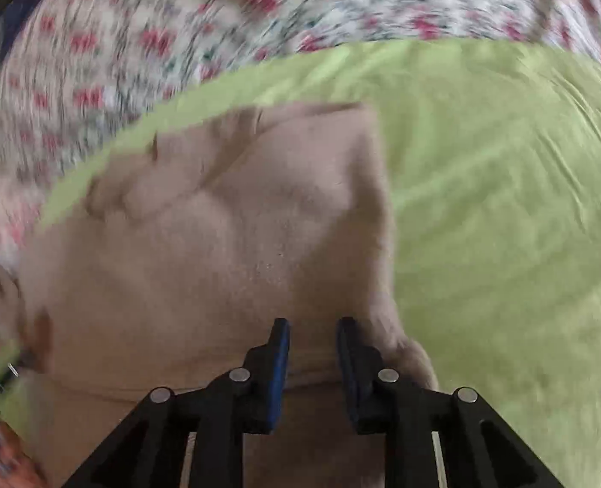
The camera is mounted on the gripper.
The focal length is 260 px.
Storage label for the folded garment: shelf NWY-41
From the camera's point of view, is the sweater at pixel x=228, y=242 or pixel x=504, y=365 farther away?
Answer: Looks like the sweater at pixel x=228, y=242.
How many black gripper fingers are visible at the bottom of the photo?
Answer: Two gripper fingers
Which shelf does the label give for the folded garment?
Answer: The label gives shelf NWY-41.
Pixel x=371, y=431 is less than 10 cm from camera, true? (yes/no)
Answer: yes
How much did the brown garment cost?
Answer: Can't tell from the photo
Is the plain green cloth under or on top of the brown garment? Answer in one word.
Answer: Under
